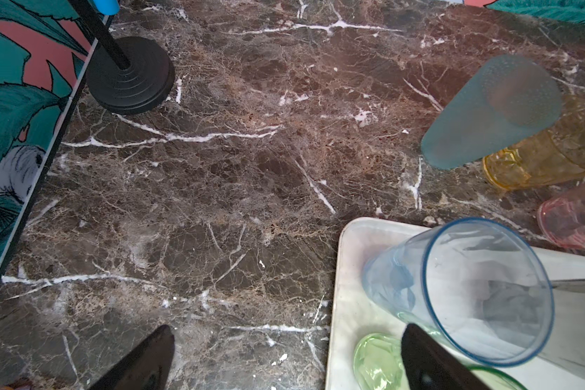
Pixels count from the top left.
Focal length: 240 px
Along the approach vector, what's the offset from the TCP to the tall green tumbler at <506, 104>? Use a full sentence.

Moving straight along its axis, the tool tip reaches the level of the tall green tumbler at <506, 104> after 171 mm.

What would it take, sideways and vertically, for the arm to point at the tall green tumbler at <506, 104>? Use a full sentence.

The alignment correction needed for the tall green tumbler at <506, 104> in the tool frame is 204 mm right and 65 mm up.

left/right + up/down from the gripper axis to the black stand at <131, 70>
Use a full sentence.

In the wrist camera view, aligning the jaws with the black stand at <131, 70> takes a move of 207 mm left and 93 mm up.

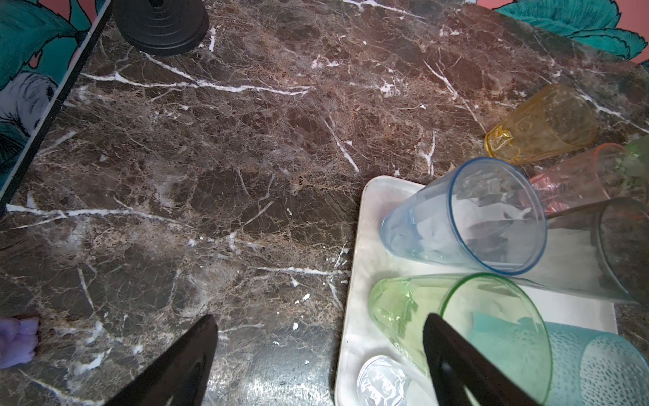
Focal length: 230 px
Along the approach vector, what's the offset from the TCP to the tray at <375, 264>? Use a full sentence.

Moving straight along its axis, the tool tip reaches the level of the tray at <375, 264> after 155 mm.

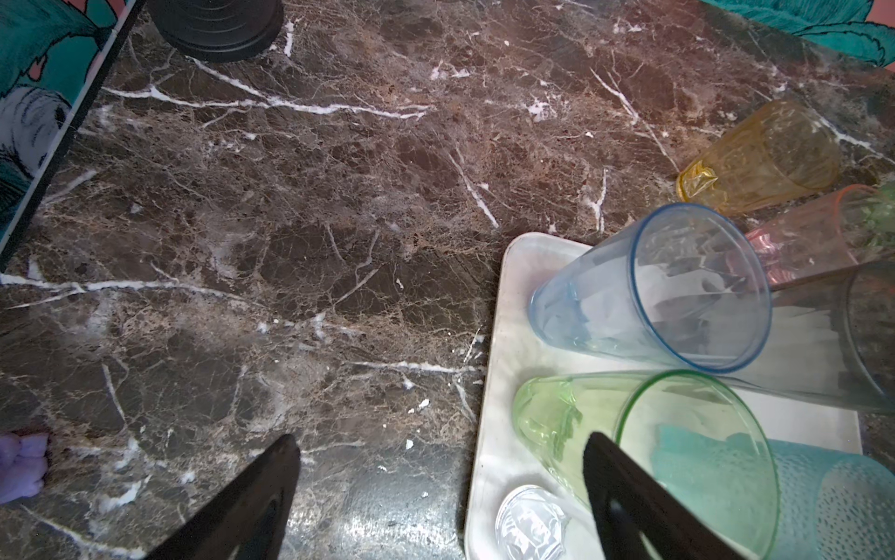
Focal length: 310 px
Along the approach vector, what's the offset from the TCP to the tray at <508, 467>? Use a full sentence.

Moving straight along its axis, the tool tip reaches the level of the tray at <508, 467> after 98 mm.

